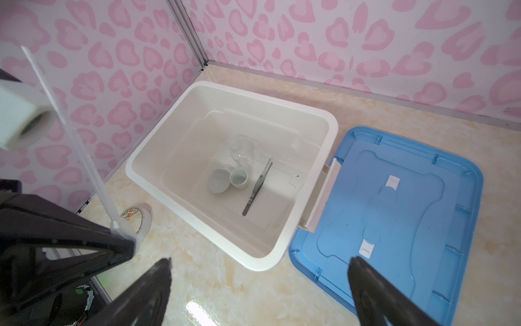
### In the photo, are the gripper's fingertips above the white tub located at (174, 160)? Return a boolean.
False

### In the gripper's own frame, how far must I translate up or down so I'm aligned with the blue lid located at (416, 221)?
Down by 14.9 centimetres

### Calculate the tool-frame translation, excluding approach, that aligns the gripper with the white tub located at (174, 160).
Left by 18.7 centimetres, down by 9.2 centimetres

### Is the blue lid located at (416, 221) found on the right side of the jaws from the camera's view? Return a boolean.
True

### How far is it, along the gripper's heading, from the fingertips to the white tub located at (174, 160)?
31.3 centimetres

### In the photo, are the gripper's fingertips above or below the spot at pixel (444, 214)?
Below

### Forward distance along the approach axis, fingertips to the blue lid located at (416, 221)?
18.7 centimetres

